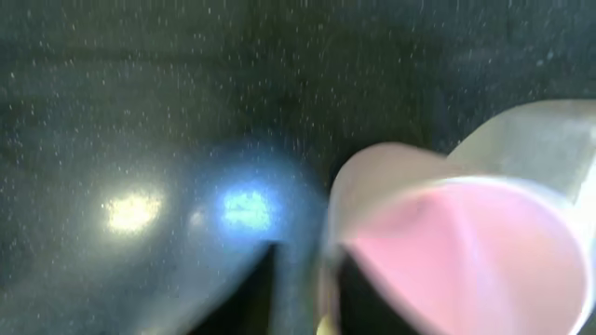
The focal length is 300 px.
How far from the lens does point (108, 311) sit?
15.6 centimetres

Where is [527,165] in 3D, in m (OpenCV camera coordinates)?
(0.145, -0.002, 0.183)

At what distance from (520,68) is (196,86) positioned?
0.558 ft

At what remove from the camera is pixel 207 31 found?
0.125m

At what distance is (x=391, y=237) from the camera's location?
16.7 cm

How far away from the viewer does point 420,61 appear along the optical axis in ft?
0.490

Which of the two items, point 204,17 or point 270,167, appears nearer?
point 204,17

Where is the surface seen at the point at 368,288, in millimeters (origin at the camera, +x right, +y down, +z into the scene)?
(19, 29, 73)

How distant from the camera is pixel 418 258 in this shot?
0.556 feet

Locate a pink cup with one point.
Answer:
(466, 251)

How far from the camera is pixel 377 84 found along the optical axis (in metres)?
0.149

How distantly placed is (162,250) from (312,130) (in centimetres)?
9.6

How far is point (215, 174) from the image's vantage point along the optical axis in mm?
144

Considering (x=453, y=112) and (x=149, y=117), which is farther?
(x=453, y=112)

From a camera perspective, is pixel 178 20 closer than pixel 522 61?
Yes

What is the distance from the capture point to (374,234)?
16.6 cm

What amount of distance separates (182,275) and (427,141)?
0.150 metres
